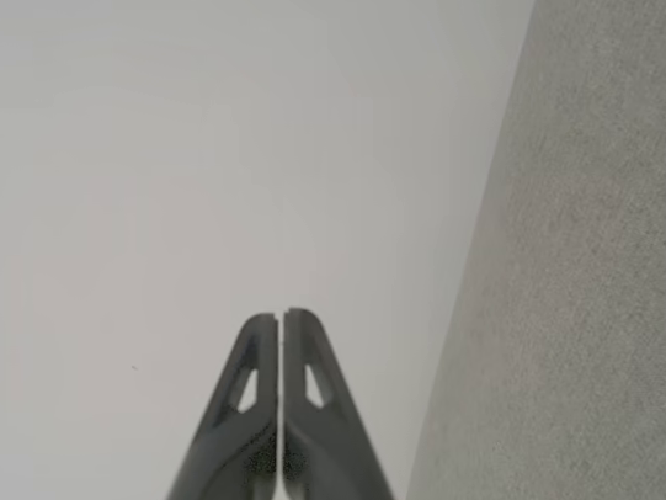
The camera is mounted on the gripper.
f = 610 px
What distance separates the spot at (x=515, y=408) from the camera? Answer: Its depth is about 36.0 cm.
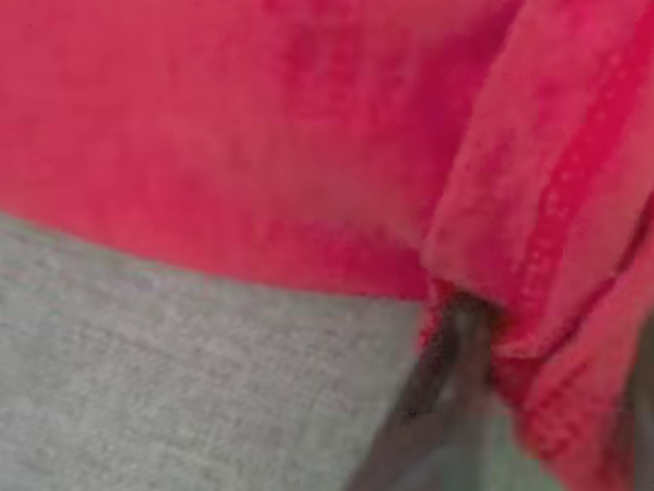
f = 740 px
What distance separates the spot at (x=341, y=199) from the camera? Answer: Its depth is about 9.0 cm.
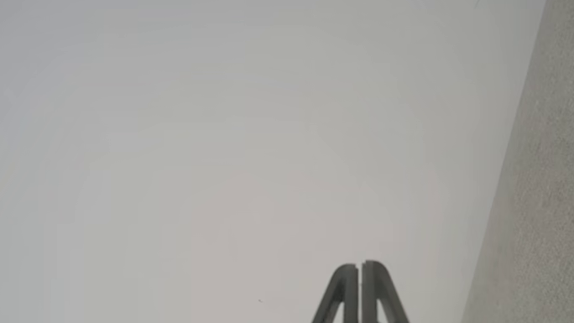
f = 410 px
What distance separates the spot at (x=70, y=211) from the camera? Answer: Its depth is about 60.1 cm.
